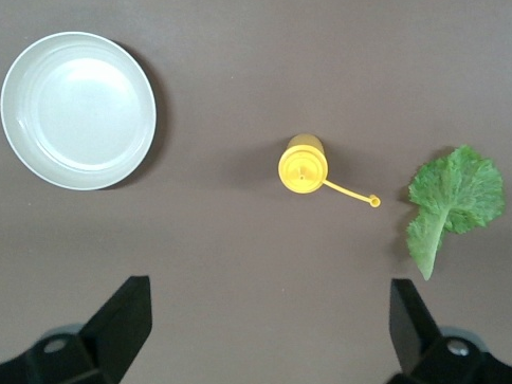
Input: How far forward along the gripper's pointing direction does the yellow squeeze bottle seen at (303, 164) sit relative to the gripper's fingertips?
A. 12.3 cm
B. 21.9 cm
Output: B
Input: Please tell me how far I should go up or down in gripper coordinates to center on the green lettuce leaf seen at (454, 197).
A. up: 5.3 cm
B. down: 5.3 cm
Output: B
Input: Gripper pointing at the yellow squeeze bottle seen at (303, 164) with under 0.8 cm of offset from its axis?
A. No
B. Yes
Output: A
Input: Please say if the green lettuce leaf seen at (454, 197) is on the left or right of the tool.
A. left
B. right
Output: B
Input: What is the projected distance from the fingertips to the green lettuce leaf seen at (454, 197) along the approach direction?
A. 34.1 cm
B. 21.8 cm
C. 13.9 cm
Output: A
